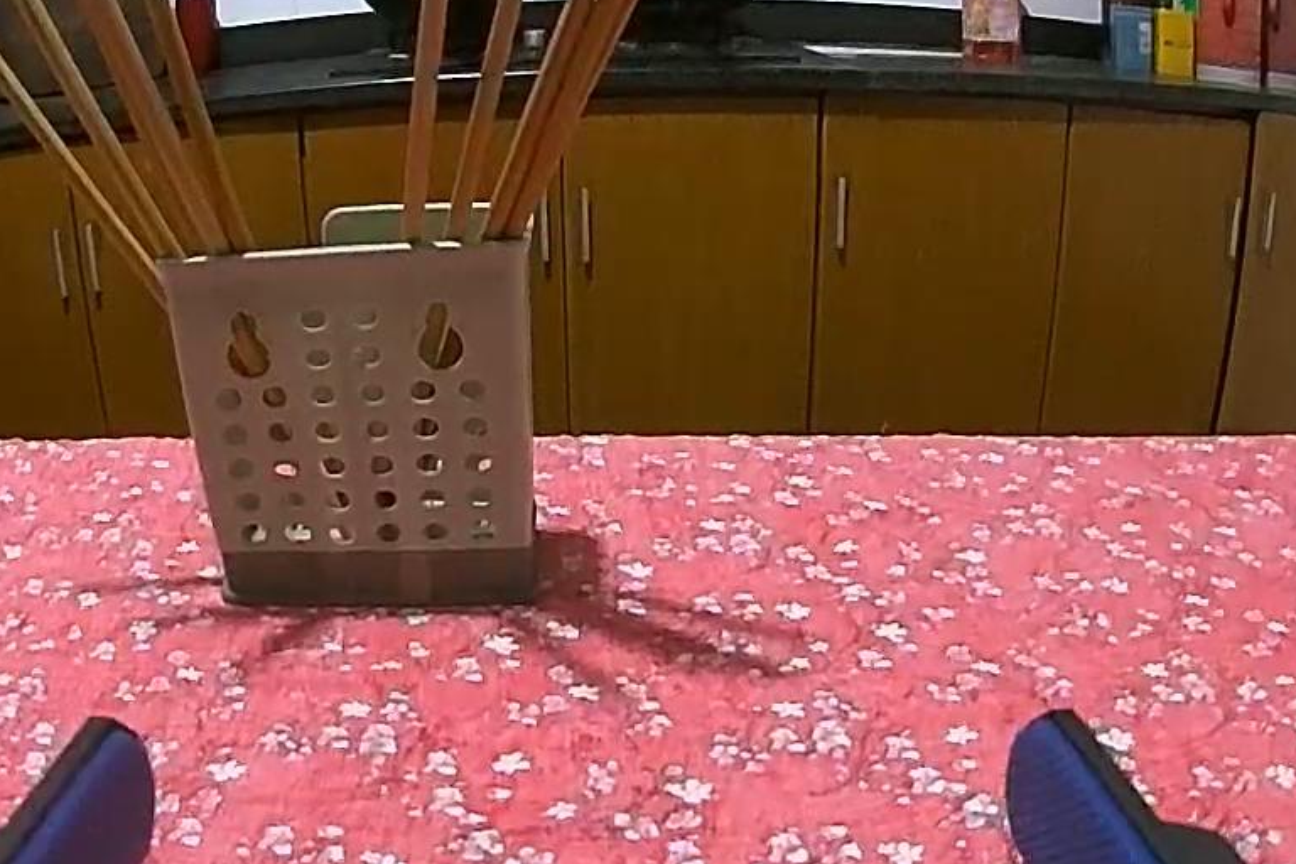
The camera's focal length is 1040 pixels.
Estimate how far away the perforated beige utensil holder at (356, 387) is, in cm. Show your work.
Physical size: about 12.9 cm
Edge pixels: (190, 431), (529, 421)
Apparent size = sqrt((529 - 190)^2 + (431 - 421)^2) = 339 px
Distance = focal length * physical size / apparent size = 1040 * 12.9 / 339 = 39.6 cm
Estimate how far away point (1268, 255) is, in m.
1.537
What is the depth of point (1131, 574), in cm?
40.6
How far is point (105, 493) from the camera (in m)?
0.492
